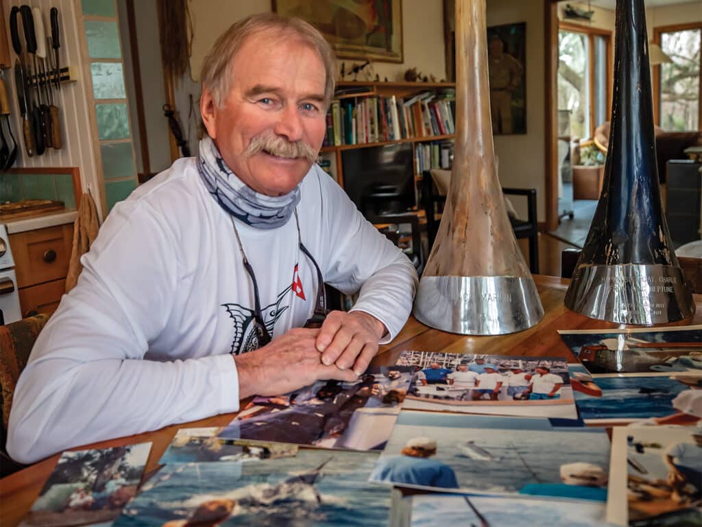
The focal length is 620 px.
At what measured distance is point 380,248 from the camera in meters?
1.41

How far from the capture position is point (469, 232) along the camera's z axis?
1056 mm

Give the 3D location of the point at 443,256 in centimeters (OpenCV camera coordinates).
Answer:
(16, -1, 109)

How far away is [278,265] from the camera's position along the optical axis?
1233 mm

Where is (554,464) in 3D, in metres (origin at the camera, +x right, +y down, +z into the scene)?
(0.21, 0.21, 0.64)

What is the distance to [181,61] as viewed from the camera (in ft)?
11.0

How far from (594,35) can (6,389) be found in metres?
10.4

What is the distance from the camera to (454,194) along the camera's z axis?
3.52 ft

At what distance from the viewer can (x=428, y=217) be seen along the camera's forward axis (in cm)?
445

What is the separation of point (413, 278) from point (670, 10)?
1133cm

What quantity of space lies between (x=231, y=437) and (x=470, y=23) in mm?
747

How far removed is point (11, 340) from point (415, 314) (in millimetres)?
706

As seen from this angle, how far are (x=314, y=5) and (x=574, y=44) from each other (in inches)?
254

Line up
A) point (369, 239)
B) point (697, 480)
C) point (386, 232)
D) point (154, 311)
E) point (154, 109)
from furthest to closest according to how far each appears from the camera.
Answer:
point (154, 109)
point (386, 232)
point (369, 239)
point (154, 311)
point (697, 480)

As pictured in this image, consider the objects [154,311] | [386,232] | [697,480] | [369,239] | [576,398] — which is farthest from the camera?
[386,232]

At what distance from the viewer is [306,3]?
390cm

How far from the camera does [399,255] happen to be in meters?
1.41

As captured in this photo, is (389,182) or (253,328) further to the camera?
(389,182)

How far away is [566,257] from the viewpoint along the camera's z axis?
1.52 metres

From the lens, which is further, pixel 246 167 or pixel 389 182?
pixel 389 182

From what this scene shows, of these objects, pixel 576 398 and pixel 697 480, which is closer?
pixel 697 480

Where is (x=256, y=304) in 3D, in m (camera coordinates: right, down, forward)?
(-0.17, 0.07, 1.11)

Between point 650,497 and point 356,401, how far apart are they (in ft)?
1.21
